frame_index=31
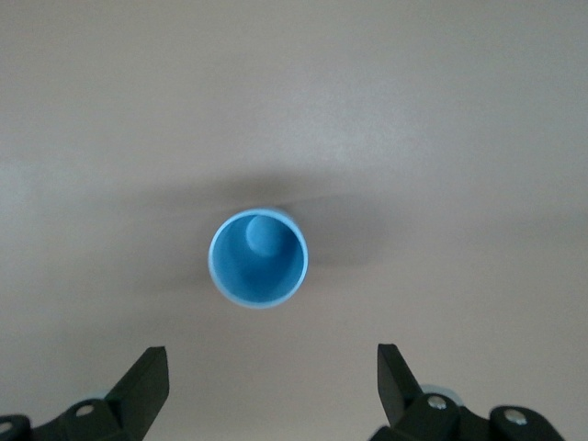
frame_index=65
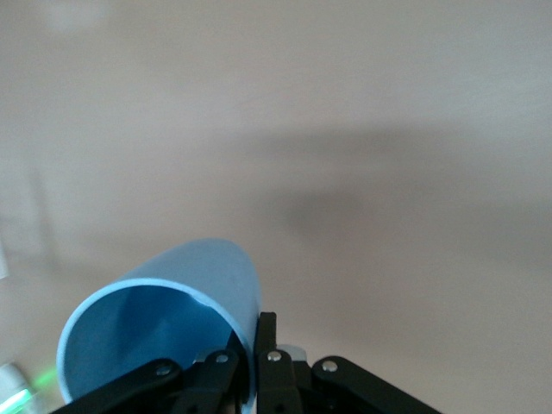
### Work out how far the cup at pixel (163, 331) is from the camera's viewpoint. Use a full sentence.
Measured from the camera, the cup at pixel (163, 331) is 18.4 centimetres away.

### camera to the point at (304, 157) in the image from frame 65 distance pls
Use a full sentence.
The estimated depth of the point at (304, 157) in the image from frame 65 from the camera is 43.1 centimetres.

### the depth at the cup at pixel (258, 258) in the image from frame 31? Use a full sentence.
The distance from the camera to the cup at pixel (258, 258) in the image from frame 31 is 38.5 centimetres.

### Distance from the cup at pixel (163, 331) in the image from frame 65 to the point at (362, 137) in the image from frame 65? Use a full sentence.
Going straight from the point at (362, 137) in the image from frame 65 to the cup at pixel (163, 331) in the image from frame 65 covers 30.5 centimetres.

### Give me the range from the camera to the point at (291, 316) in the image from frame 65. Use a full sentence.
The camera's distance to the point at (291, 316) in the image from frame 65 comes out to 50.1 centimetres.

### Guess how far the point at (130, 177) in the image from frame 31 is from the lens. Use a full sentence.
Measured from the camera, the point at (130, 177) in the image from frame 31 is 38.2 centimetres away.

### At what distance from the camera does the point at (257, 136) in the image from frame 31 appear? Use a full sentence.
Relative to the camera, the point at (257, 136) in the image from frame 31 sits at a depth of 37.4 centimetres.

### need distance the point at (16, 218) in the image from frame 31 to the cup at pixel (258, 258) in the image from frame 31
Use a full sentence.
The distance of the point at (16, 218) in the image from frame 31 from the cup at pixel (258, 258) in the image from frame 31 is about 27.4 centimetres.

